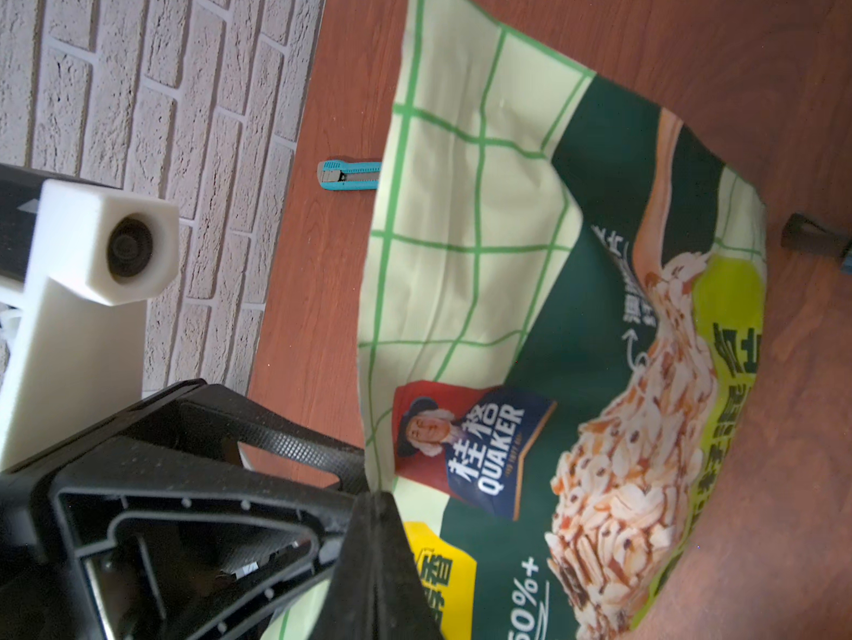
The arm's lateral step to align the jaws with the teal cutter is 5.0 cm to the left.
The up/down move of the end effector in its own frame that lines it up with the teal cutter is 2.5 cm up.
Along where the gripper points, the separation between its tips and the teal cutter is 40.2 cm.
